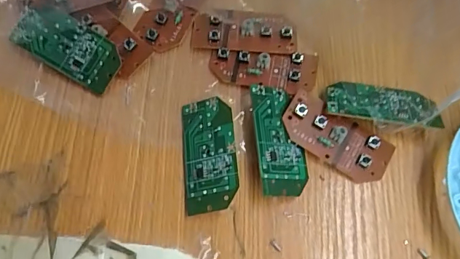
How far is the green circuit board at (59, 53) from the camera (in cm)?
22.8
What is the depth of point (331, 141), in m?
0.22
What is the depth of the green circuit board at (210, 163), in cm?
21.1
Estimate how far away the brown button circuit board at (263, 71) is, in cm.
23.4
